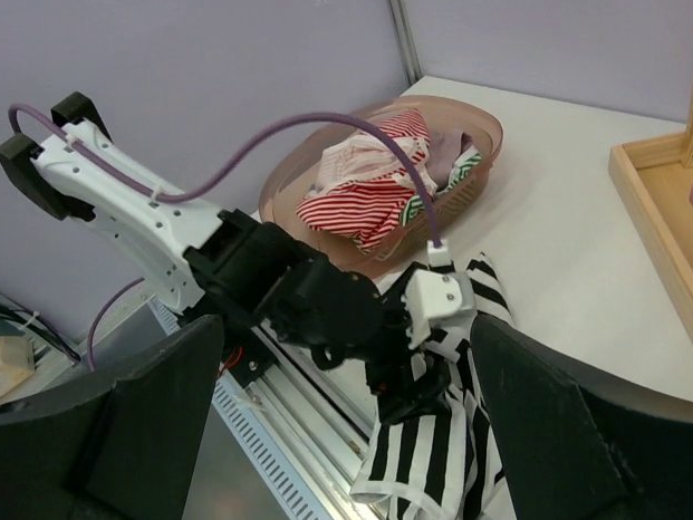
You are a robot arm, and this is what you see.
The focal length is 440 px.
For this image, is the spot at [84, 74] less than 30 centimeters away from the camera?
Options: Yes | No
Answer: No
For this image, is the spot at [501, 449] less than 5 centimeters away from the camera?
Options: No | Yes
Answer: No
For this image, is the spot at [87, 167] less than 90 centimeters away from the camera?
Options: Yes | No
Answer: Yes
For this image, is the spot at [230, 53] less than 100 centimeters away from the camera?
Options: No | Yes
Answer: Yes
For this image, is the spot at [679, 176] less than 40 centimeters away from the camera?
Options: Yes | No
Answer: No
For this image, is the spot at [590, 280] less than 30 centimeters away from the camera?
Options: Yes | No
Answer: No
